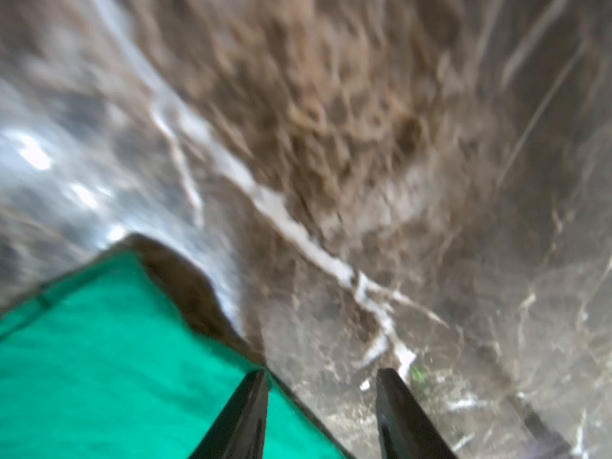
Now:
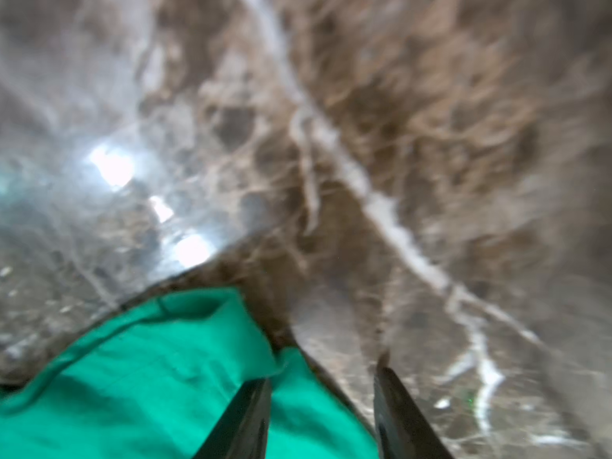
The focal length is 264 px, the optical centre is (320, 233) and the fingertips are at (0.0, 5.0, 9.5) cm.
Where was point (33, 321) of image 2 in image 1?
out of view
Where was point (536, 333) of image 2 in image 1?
[439, 313]
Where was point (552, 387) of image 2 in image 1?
[460, 359]
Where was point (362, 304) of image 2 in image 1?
[269, 300]
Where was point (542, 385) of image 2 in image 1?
[451, 358]
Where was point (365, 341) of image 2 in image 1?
[279, 336]
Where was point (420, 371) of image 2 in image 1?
[339, 359]
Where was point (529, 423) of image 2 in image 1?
[444, 393]
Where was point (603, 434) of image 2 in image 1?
[506, 392]
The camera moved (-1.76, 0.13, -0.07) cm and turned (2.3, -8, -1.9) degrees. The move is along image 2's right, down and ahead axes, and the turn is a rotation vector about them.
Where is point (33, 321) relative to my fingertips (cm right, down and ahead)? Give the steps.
Match in image 1: out of view, so can't triangulate
Depth by eye ≈ 7.9 cm
Right of the camera ≈ -8.7 cm
Down from the camera ≈ 2.5 cm
From the fingertips = (right, down, depth) - fingertips = (-8.7, 2.5, 7.9) - (0.0, 5.0, 9.5) = (-8.7, -2.5, -1.6) cm
Would closing now pinch that exact spot? no
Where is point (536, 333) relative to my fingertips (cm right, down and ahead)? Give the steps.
Match in image 1: (439, 313)
Lens distortion: small
With the camera's turn undone = (439, 313) rotated by (-2.3, 8, 1.9) degrees = (486, 336)
Shift in x = 486 - 536 = -50 px
Pixels from centre = 486 - 320 = 166 px
Depth = (focal length · move right - pixels from centre · move ahead) / shift = (264 · (-1.76) - 166 · (-0.07)) / (-50) = (-464.64 - (-11.62)) / (-50) = -453.02 / (-50) = 9.1 cm
Right of the camera ≈ 7.5 cm
Down from the camera ≈ 3.2 cm
From the fingertips = (right, down, depth) - fingertips = (7.5, 3.2, 9.1) - (0.0, 5.0, 9.5) = (7.5, -1.8, -0.4) cm
Would closing now pinch that exact spot? no
